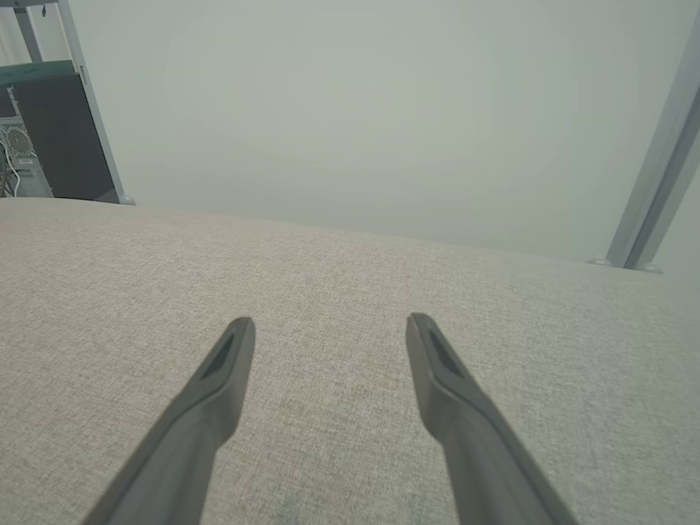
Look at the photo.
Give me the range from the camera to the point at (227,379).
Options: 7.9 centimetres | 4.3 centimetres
7.9 centimetres
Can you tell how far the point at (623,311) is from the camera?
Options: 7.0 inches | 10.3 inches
10.3 inches
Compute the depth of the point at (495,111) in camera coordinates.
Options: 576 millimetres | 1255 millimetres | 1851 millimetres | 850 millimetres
576 millimetres
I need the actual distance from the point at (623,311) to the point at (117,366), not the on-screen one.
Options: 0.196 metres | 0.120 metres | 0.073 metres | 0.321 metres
0.321 metres
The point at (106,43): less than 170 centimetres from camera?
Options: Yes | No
Yes
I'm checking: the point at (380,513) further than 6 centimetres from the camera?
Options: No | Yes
Yes
